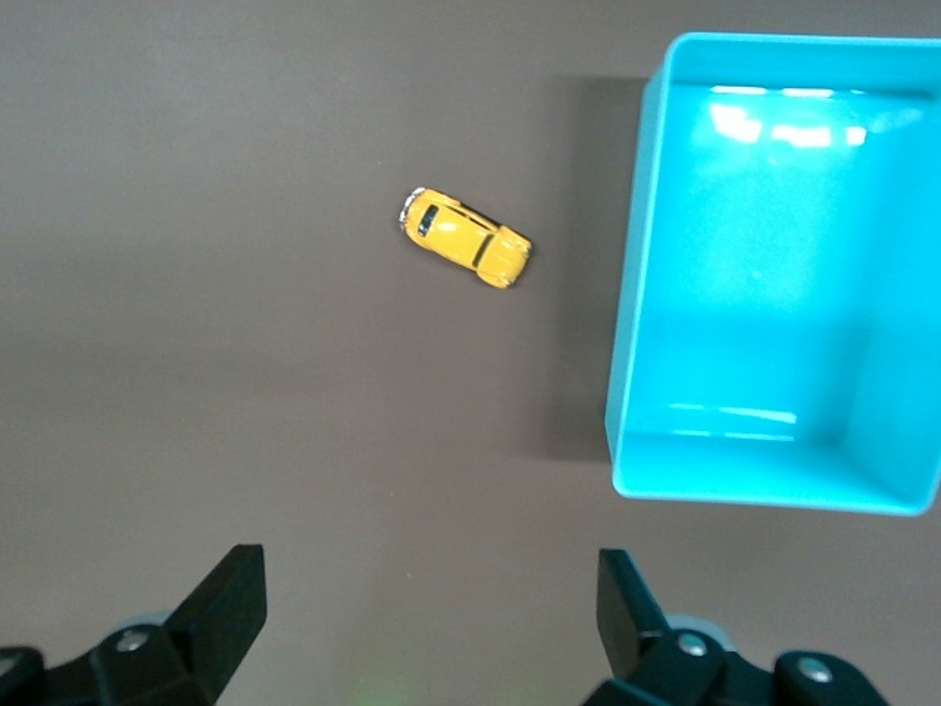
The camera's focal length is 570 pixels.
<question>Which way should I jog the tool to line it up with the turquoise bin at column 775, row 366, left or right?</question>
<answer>Right</answer>
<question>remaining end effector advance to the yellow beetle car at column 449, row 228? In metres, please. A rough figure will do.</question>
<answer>0.30 metres</answer>
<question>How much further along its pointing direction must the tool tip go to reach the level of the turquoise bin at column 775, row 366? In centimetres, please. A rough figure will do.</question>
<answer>34 centimetres</answer>
